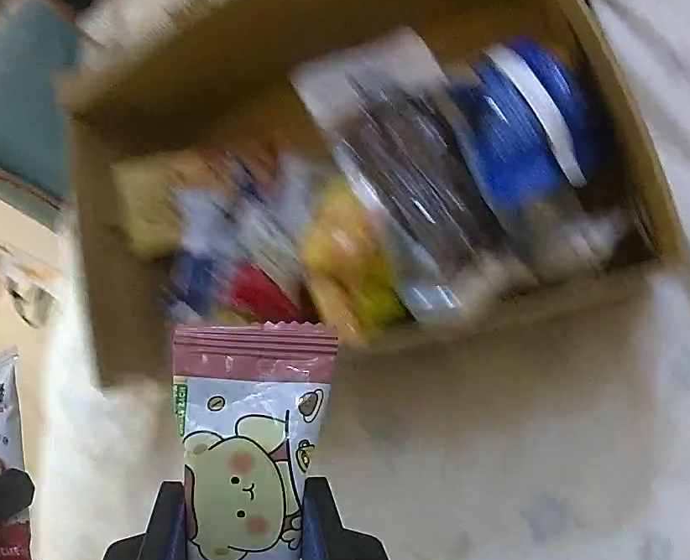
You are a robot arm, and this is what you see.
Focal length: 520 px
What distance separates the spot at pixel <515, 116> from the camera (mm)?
179 mm

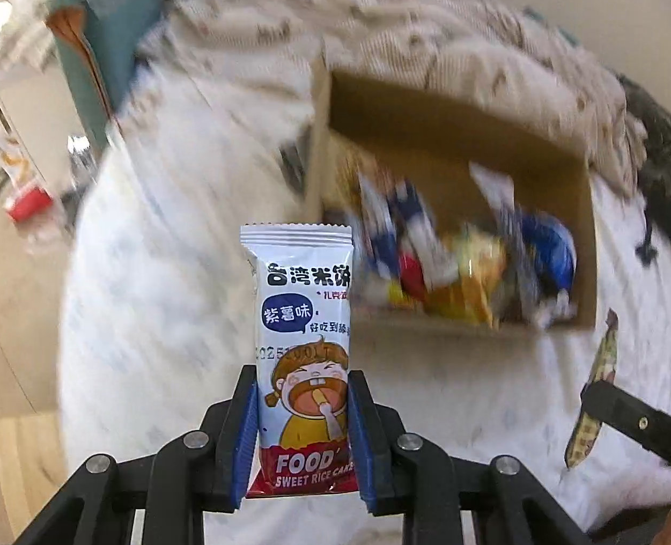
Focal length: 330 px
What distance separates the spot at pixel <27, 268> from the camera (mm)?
674 mm

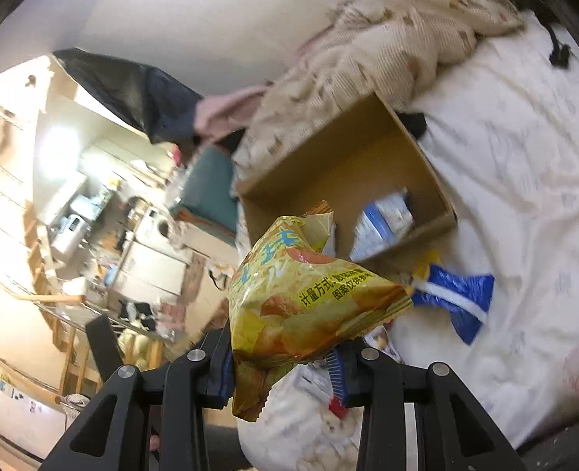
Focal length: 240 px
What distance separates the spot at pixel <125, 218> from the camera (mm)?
2717 mm

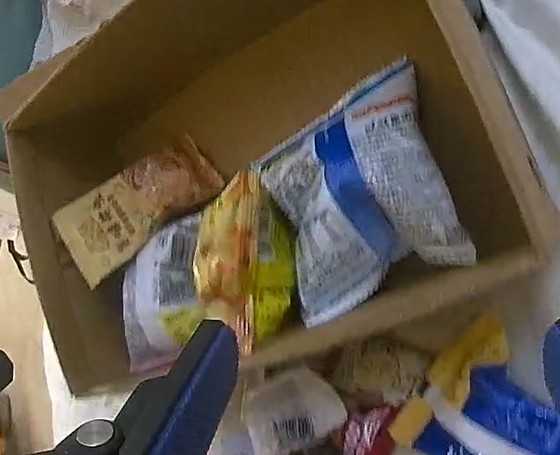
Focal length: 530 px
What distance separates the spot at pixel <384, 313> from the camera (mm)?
191 mm

